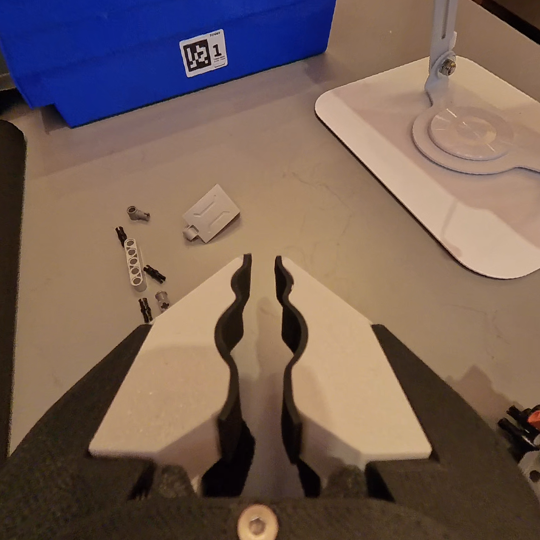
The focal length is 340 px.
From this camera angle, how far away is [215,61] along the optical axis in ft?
1.06

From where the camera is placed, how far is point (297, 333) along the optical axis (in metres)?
0.10

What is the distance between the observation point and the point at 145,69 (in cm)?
30.0

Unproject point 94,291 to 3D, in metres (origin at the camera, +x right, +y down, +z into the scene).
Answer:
(-0.114, 0.015, 0.218)

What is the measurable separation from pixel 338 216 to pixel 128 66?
21.5cm

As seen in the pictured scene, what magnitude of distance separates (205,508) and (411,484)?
0.114ft

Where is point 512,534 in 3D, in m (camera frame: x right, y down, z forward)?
(0.037, 0.041, 0.051)

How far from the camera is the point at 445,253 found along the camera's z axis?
0.23 meters

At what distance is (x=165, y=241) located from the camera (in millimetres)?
240

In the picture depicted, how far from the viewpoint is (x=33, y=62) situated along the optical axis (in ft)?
0.85

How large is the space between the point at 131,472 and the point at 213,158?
26.3 cm

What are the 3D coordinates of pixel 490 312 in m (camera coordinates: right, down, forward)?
(0.129, 0.026, 0.203)

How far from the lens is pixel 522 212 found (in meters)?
0.24

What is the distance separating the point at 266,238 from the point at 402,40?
29.6 centimetres

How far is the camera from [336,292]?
0.700 ft

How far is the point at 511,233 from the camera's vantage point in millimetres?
230
